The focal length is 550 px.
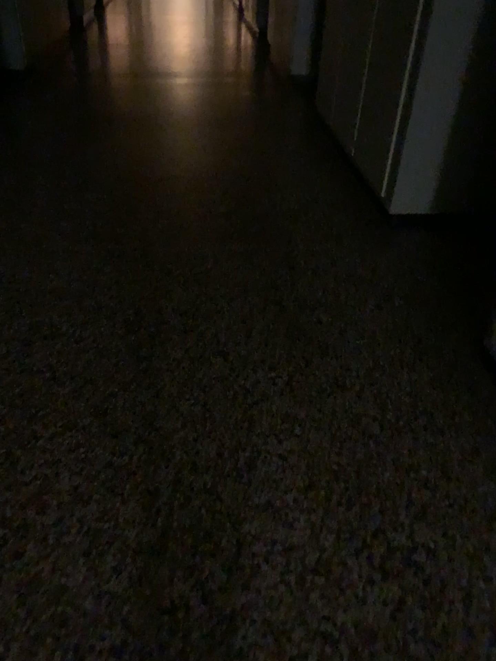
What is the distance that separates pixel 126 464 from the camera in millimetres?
1641

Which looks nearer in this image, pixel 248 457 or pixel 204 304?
pixel 248 457

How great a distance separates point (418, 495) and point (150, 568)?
0.78 metres

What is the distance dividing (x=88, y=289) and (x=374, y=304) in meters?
1.26

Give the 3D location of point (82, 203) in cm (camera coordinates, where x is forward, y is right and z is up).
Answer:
(314, -94, 68)

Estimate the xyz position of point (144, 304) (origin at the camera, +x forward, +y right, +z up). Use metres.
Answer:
(2.33, -0.43, 0.08)

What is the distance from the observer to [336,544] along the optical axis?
1.45 metres

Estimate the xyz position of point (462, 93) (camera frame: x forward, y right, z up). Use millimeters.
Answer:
(2586, 1015, 1086)

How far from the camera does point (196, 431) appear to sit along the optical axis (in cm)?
176

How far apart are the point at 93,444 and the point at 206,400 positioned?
40 cm

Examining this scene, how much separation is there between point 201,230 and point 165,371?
1.16 meters

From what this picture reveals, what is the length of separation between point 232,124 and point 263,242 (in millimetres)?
2124

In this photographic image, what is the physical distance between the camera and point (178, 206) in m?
3.16

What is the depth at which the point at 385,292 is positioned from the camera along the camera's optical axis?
2496 mm

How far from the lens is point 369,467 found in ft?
5.47

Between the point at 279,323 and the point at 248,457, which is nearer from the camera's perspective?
the point at 248,457

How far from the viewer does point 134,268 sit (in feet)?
8.43

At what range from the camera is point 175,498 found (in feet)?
5.09

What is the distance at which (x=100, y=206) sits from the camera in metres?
3.12

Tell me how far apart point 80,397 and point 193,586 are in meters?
0.78

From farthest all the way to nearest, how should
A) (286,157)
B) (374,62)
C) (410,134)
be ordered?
1. (286,157)
2. (374,62)
3. (410,134)

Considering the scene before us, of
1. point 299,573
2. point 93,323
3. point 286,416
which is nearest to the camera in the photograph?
point 299,573

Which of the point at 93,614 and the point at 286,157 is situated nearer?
the point at 93,614
